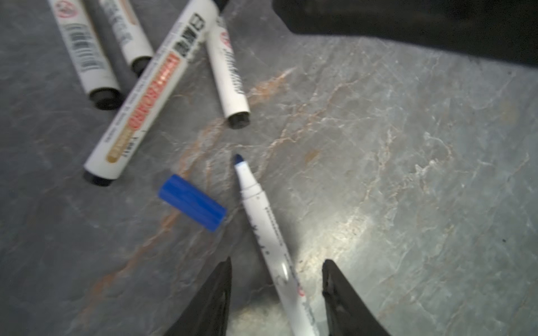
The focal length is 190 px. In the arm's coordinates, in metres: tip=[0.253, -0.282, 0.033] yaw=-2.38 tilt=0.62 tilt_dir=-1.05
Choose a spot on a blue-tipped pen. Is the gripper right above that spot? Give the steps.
Blue-tipped pen: pixel (264, 232)
Spot straight below the gripper: (267, 266)
Offset right in the picture ~ -0.002 m
Offset up in the picture ~ 0.017 m
Picture right, in the arm's axes = (cos(yaw), sin(yaw)) = (cos(-2.38), sin(-2.38)) = (-0.724, -0.690)
Picture up, in the arm's axes = (-sin(yaw), cos(yaw)) = (0.690, -0.724)
Move = offset right * picture right + offset up * picture up = -0.002 * (-0.724, -0.690) + 0.017 * (0.690, -0.724) = (0.013, -0.011) m
Target = tip + move = (0.253, -0.282) + (0.013, -0.011) = (0.266, -0.293) m
Length of the move = sqrt(0.013**2 + (-0.011)**2) = 0.017 m
Lined up (within 0.02 m)? 0.017 < 0.02, so yes
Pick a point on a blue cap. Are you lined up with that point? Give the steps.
Blue cap: pixel (192, 202)
Spot straight below the gripper: (267, 266)
Offset right in the picture ~ -0.040 m
Offset up in the picture ~ 0.033 m
Picture right, in the arm's axes = (cos(yaw), sin(yaw)) = (cos(-2.38), sin(-2.38)) = (-0.724, -0.690)
Picture up, in the arm's axes = (-sin(yaw), cos(yaw)) = (0.690, -0.724)
Move = offset right * picture right + offset up * picture up = -0.040 * (-0.724, -0.690) + 0.033 * (0.690, -0.724) = (0.052, 0.004) m
Target = tip + move = (0.253, -0.282) + (0.052, 0.004) = (0.305, -0.278) m
Length of the move = sqrt(0.052**2 + 0.004**2) = 0.052 m
Lined up (within 0.02 m)? 0.052 >= 0.02, so no
